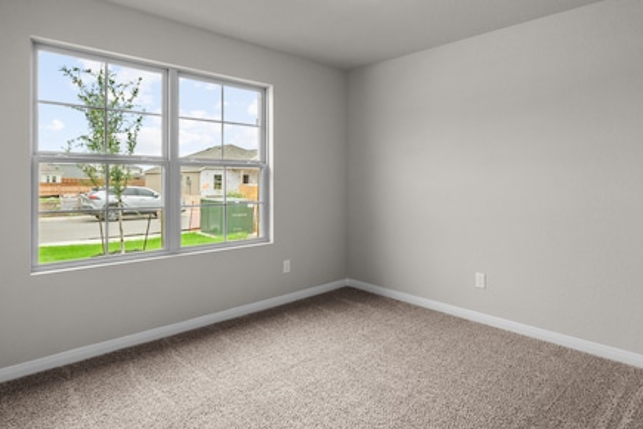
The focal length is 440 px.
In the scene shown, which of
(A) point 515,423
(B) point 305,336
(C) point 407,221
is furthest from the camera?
(C) point 407,221

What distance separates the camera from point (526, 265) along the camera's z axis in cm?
344

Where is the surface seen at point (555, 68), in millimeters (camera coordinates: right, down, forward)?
(1777, -1109, 3162)

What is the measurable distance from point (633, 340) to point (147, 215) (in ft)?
11.9

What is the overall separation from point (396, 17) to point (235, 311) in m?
2.83

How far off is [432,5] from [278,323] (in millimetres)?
2809

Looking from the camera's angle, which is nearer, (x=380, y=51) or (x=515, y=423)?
(x=515, y=423)

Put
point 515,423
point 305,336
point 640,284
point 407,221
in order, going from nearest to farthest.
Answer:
point 515,423 → point 640,284 → point 305,336 → point 407,221

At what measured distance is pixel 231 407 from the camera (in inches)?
98.0

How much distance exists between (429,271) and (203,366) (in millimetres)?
2200

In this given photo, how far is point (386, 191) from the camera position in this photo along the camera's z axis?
449 cm

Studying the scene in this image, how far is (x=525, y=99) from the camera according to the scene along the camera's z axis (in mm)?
3357

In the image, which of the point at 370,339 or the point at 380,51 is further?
the point at 380,51

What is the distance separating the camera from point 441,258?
13.3ft

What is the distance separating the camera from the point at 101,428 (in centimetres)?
232

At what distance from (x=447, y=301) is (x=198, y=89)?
2920 mm

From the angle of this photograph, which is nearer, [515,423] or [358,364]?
[515,423]

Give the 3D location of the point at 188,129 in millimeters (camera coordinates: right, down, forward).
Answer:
(-1122, -730, 3711)

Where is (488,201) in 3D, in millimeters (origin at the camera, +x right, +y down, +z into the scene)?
(1431, -113, 3658)

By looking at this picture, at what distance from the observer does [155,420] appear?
2375mm

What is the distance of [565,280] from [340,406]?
6.42 ft

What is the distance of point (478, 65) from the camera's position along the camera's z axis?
3637mm

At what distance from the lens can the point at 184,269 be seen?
3.64 metres
